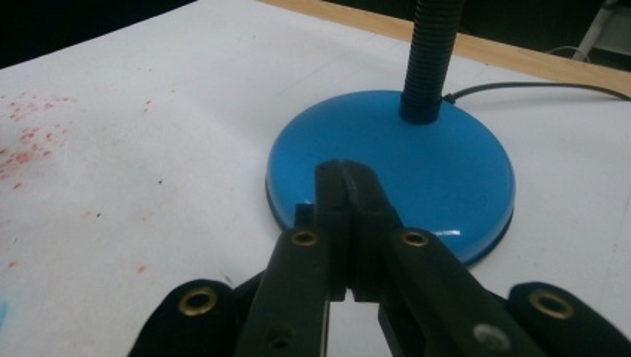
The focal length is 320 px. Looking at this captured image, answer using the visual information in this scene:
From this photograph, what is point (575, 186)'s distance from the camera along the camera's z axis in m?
0.19

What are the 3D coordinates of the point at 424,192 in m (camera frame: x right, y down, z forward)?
(0.054, 0.007, 0.159)

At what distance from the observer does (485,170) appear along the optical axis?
168 mm

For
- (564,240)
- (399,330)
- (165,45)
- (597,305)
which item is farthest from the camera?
(165,45)

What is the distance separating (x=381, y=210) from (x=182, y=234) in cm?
13.8

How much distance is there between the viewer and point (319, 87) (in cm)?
28.4

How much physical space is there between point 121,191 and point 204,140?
6.5 cm

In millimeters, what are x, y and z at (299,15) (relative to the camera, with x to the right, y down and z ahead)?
(-19, -206, 408)

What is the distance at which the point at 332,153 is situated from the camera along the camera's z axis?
0.18 meters

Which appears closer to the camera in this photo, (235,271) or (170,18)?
(235,271)

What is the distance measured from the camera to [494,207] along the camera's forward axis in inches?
6.04

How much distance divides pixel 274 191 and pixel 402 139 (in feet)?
0.26

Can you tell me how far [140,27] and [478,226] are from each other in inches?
17.43

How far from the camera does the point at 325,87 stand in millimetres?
284

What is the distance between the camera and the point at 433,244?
0.07 meters

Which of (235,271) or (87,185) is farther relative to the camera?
(87,185)

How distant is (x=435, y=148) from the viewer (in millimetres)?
181

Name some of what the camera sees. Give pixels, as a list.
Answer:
- cord (536, 85)
